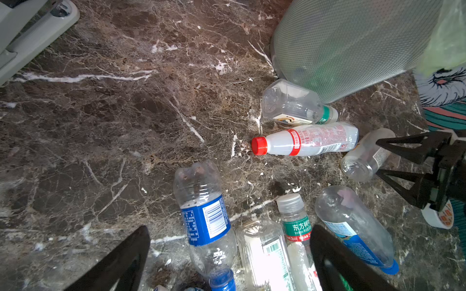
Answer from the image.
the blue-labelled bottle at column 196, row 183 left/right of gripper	left
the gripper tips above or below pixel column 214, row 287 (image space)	above
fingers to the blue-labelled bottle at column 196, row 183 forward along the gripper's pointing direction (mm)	91
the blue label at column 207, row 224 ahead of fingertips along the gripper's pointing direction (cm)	6.9
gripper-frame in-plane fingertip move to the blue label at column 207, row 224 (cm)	2.2 left, then 8.1 down
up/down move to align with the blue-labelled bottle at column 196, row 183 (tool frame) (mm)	42 down
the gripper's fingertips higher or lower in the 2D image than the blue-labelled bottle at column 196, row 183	lower
